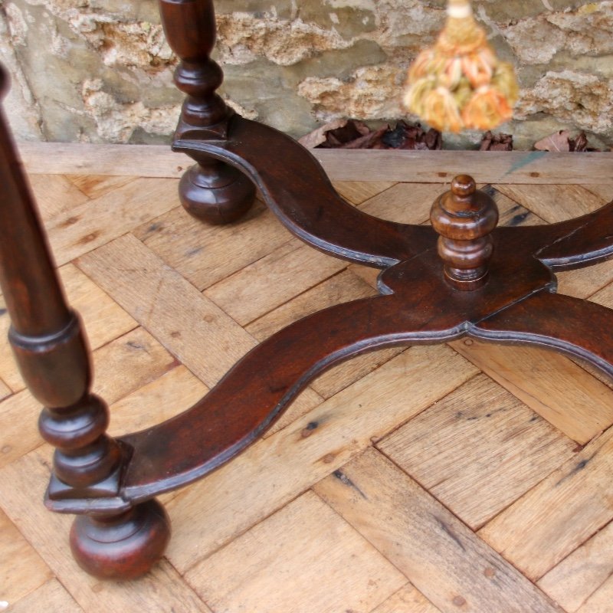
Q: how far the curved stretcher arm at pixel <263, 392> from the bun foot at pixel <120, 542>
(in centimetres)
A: about 18.8 cm
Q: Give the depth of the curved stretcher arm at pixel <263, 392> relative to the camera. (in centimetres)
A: about 144.1 cm
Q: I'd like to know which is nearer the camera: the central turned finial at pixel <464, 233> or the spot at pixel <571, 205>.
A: the central turned finial at pixel <464, 233>
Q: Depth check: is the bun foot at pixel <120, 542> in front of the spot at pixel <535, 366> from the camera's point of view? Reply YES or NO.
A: YES
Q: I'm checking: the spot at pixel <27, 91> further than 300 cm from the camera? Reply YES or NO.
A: NO
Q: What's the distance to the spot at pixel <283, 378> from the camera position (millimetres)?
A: about 1452 mm
